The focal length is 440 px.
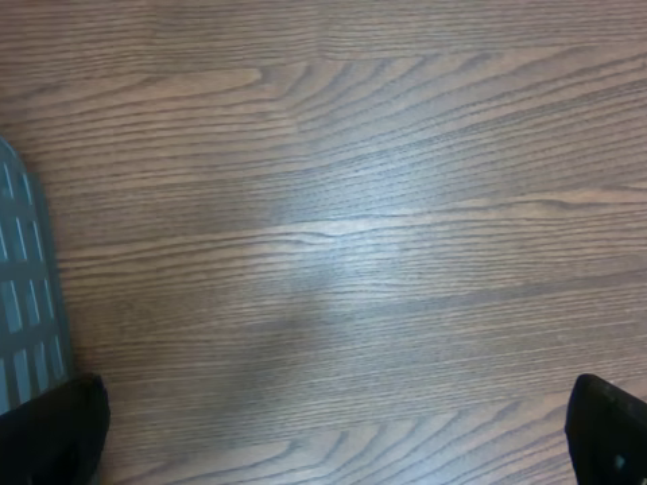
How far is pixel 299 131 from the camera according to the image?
13.23 inches

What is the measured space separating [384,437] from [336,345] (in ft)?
0.27

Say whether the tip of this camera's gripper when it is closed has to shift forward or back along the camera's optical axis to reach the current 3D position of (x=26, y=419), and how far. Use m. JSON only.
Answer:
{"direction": "back", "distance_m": 0.021}

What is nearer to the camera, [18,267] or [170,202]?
[18,267]

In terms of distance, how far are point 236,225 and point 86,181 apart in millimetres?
113

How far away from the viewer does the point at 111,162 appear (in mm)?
322

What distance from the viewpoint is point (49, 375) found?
0.26 m

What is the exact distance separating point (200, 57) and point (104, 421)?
29.7cm

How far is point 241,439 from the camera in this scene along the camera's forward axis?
32.6 cm

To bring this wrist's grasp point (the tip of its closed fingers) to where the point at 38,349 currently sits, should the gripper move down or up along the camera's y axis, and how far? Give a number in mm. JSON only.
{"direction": "down", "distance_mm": 28}

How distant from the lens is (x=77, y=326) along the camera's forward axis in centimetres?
31.7

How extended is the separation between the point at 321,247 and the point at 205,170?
10.4 cm

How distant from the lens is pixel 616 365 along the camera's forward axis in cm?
35.6

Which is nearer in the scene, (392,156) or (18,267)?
(18,267)

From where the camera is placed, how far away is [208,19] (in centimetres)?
33.2

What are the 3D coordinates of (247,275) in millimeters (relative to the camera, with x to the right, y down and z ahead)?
(-57, 25, 329)

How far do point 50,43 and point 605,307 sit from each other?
0.48 metres

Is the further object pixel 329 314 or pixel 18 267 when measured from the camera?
pixel 329 314

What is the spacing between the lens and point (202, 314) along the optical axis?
326mm

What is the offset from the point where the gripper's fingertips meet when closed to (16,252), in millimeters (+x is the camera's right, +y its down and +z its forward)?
(-176, -28, 156)

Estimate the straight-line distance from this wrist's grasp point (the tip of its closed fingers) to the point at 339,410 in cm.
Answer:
25.6

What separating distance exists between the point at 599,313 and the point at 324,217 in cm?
24.1

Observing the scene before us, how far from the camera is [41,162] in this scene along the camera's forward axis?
12.51 inches

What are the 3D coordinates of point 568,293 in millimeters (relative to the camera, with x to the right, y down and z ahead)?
(201, 41, 353)

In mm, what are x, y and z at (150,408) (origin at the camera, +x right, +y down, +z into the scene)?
(-127, 122, 320)
